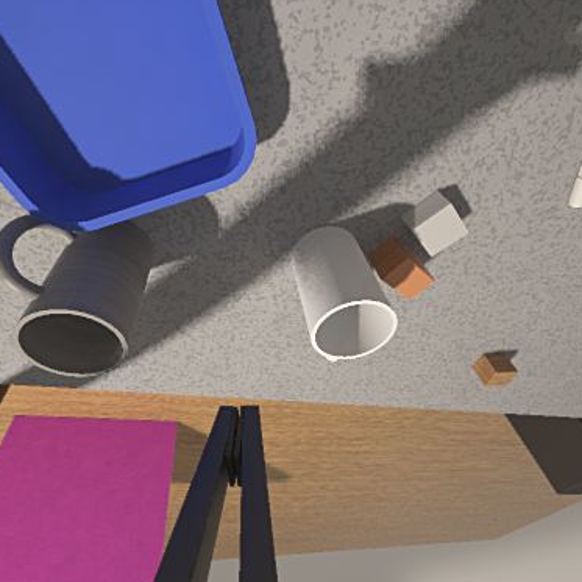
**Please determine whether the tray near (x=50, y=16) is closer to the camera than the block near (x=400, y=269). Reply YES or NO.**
YES

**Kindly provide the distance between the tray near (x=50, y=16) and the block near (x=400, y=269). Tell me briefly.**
I'd say 29.6 centimetres.

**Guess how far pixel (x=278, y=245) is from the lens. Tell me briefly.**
I'd say 31.3 centimetres.

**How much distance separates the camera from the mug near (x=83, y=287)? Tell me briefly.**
It's about 20.5 centimetres away.

